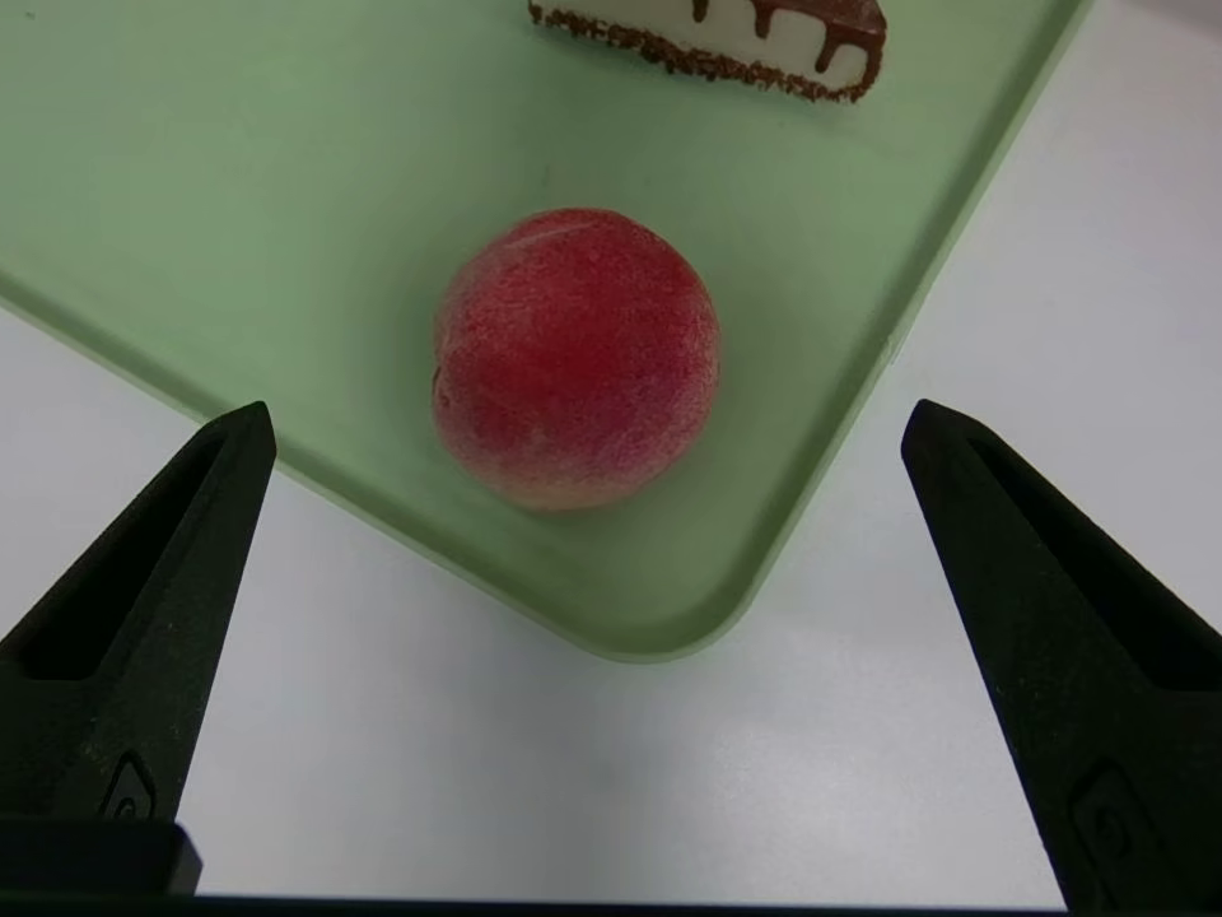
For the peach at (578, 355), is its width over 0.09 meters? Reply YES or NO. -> NO
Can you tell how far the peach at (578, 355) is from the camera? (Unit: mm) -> Around 170 millimeters
